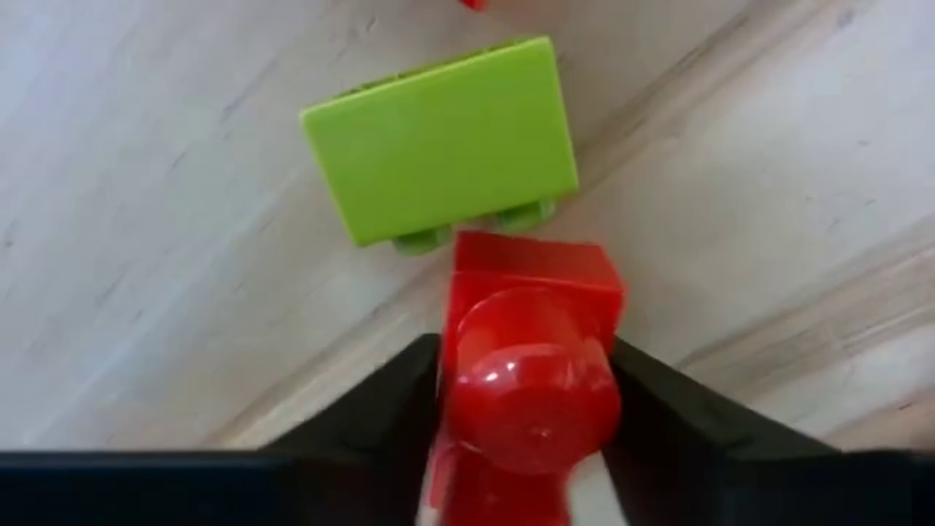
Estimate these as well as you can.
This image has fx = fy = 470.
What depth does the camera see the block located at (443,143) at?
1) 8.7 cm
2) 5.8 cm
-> 2
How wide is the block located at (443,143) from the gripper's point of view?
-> 1.9 cm.
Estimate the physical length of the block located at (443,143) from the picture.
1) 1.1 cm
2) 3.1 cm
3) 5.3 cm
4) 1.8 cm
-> 2
